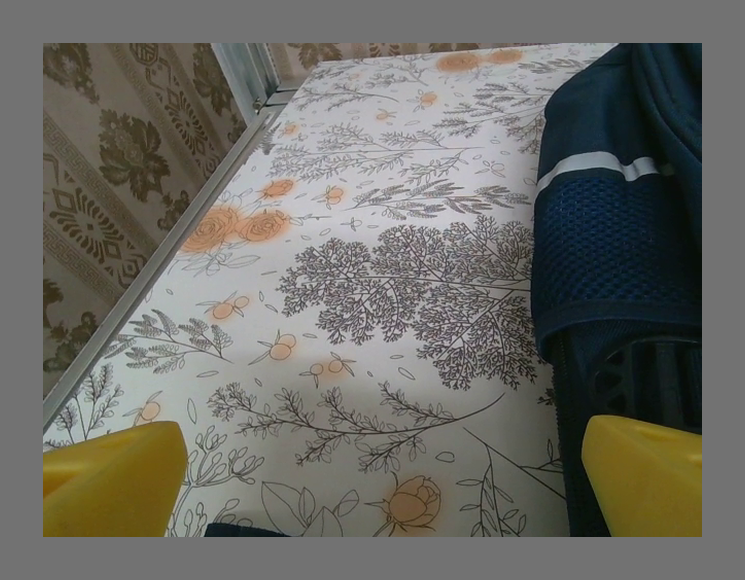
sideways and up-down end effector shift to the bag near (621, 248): 83 mm right; 25 mm up.
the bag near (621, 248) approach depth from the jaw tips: 61 mm.
